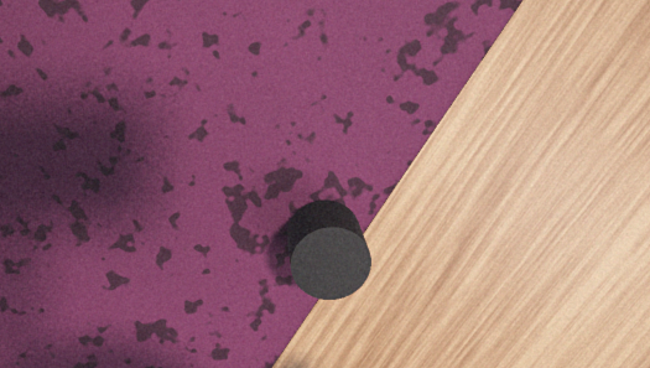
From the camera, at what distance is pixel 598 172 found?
221mm

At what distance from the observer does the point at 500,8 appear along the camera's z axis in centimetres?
20.1

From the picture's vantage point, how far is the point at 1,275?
212 millimetres

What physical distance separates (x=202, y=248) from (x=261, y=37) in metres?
0.070

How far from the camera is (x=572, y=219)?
225 millimetres

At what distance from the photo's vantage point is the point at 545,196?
0.221m

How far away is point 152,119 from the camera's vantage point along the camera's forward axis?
20.1 cm

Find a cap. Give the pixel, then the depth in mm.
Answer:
(327, 250), 196 mm

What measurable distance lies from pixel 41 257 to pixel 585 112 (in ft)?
0.576

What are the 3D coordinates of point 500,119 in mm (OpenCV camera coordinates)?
(52, -19, 211)

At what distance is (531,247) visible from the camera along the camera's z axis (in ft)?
0.745

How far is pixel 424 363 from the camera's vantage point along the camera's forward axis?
0.783 feet

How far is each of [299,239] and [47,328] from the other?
3.77 inches

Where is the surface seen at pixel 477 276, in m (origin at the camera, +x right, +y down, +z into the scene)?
(0.050, 0.031, 0.229)
